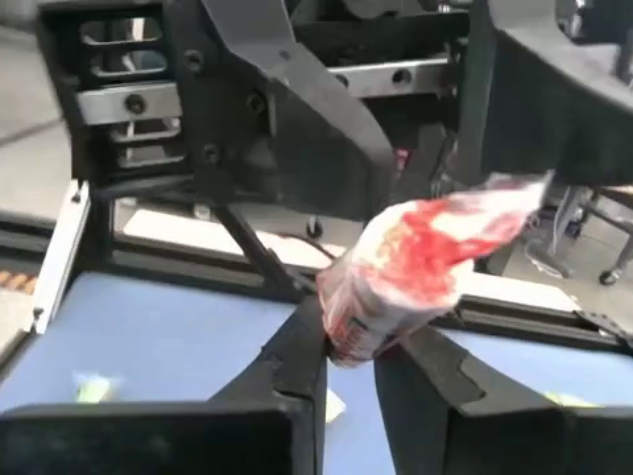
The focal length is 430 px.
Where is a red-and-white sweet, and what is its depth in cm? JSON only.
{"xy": [416, 269], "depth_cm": 6.2}
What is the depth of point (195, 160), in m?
0.12
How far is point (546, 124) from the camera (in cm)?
8.5
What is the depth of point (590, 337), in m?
0.59
